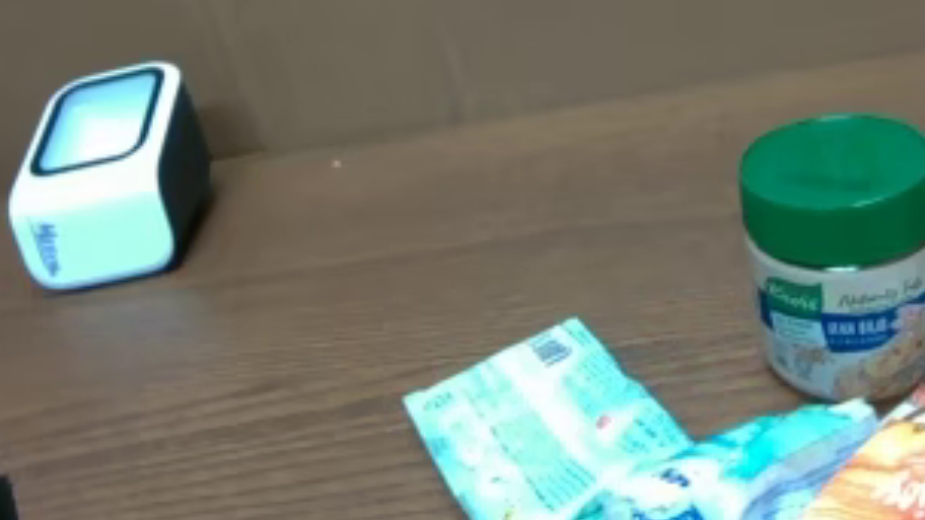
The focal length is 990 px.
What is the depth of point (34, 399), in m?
0.47
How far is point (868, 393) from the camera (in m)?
0.34
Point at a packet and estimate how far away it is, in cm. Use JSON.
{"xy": [540, 424], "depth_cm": 34.6}
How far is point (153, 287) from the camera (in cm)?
54.9
